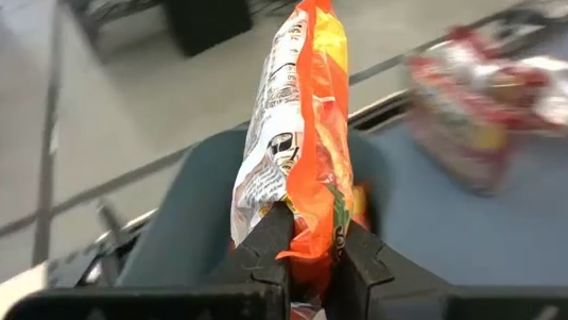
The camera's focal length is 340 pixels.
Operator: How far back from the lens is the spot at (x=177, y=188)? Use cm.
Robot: 30
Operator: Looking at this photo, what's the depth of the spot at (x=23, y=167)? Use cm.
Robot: 182
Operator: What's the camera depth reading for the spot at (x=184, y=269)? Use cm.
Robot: 31
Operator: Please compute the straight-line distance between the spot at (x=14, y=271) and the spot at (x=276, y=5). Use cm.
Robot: 247
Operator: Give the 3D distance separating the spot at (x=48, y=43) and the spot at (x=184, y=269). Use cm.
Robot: 349
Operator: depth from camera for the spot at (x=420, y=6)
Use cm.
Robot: 245
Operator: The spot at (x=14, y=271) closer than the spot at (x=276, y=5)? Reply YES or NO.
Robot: YES
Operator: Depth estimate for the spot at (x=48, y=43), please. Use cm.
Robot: 294
